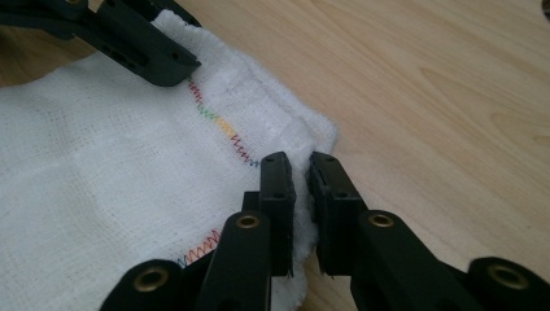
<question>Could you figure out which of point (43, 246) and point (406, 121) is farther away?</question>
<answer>point (406, 121)</answer>
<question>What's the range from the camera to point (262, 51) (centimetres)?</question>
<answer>approx. 15.0cm</answer>
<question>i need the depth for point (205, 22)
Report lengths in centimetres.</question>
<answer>approx. 15.9cm</answer>
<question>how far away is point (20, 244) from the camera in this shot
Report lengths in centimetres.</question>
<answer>approx. 8.6cm</answer>
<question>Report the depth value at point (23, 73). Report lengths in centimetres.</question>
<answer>approx. 14.3cm</answer>
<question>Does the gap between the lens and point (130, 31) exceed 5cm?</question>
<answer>yep</answer>
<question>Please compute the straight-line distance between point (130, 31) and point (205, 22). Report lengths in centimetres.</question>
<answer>approx. 7.3cm</answer>
